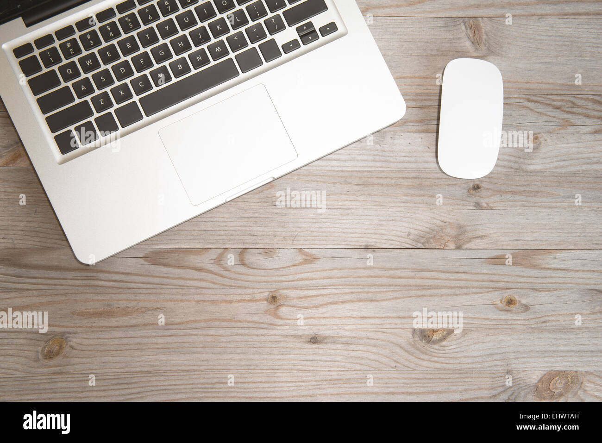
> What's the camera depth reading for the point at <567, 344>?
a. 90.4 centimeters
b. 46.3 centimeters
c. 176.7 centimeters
b.
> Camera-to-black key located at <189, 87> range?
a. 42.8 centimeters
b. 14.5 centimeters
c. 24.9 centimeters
a.
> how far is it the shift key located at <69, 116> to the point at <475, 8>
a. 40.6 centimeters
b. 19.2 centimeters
a.
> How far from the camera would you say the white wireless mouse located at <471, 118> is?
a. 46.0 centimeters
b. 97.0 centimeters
a.
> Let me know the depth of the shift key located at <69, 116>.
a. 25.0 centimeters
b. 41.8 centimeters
b.
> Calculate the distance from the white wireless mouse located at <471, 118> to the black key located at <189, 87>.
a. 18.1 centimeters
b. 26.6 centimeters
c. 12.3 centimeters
b.
